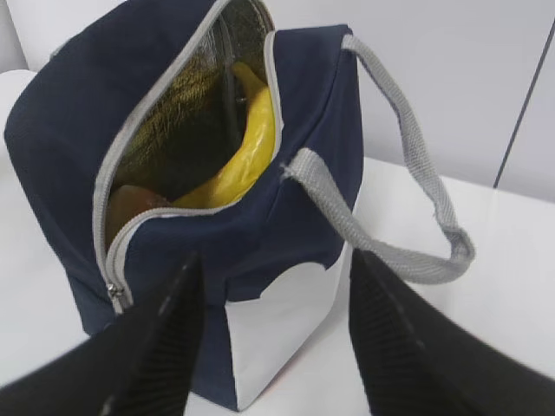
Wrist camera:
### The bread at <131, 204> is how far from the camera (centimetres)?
Roughly 28.8 centimeters.

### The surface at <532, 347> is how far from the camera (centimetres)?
Roughly 32.2 centimeters.

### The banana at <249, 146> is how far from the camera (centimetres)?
Roughly 34.7 centimeters.

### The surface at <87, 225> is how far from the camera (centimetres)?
Roughly 20.0 centimeters.

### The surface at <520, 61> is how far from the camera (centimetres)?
Roughly 43.1 centimeters.

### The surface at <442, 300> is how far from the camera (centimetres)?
Roughly 35.9 centimeters.

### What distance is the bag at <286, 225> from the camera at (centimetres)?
About 17.5 centimeters from the camera.

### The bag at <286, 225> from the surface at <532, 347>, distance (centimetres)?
25.9 centimeters

